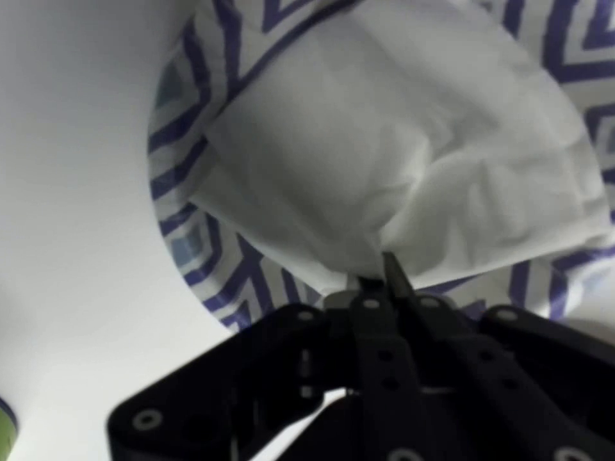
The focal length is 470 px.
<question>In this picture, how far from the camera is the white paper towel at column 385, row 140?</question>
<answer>17 cm</answer>
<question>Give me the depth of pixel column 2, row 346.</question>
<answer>19 cm</answer>
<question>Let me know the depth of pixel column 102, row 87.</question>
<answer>16 cm</answer>
